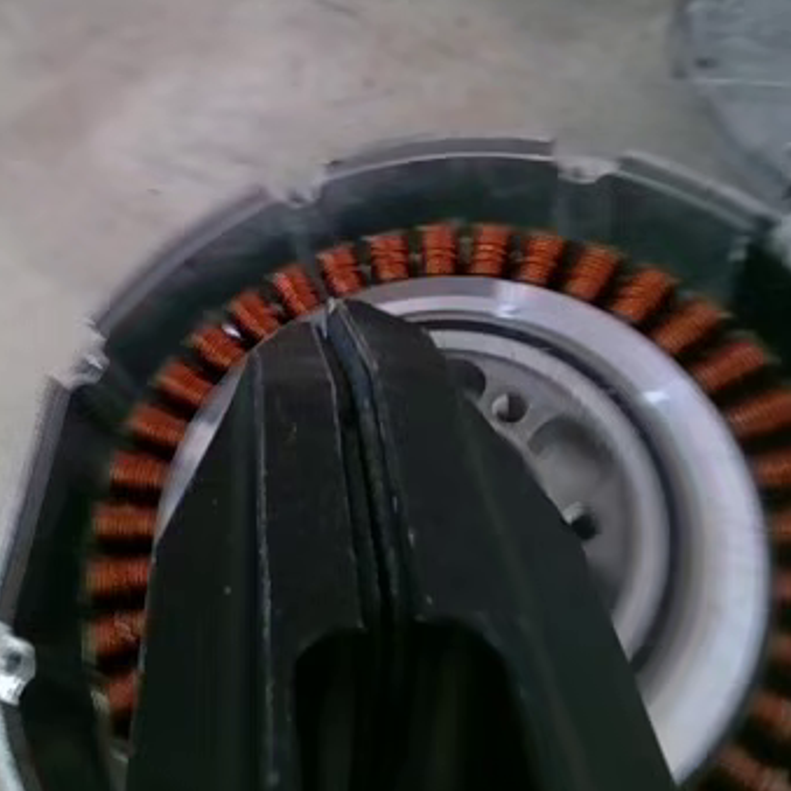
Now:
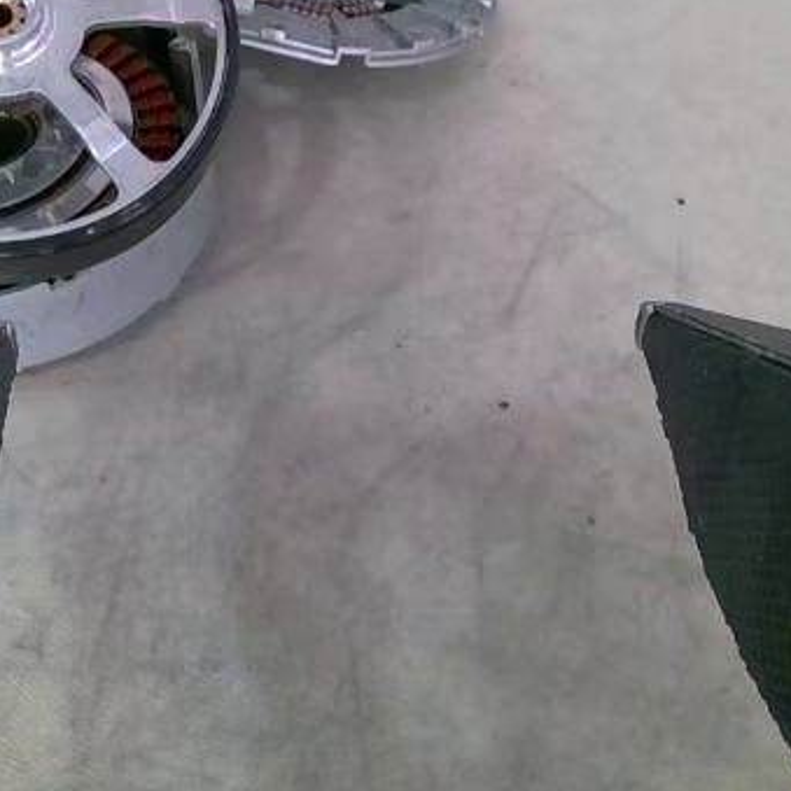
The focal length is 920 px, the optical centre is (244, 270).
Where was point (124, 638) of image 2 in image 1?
out of view
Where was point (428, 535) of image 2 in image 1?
out of view
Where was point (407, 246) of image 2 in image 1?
out of view
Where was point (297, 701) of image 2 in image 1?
out of view
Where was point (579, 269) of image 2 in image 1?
out of view
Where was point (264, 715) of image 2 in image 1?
out of view
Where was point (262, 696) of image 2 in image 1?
out of view
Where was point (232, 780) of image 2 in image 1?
out of view
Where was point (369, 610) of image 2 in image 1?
out of view
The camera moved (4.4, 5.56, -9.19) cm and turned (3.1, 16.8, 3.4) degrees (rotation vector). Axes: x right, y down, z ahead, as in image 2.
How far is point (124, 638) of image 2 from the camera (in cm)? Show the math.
In image 1: out of view, so can't triangulate
Depth by eye ≈ 15.6 cm
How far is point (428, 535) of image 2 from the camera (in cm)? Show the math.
In image 1: out of view, so can't triangulate
Depth by eye ≈ 16.6 cm
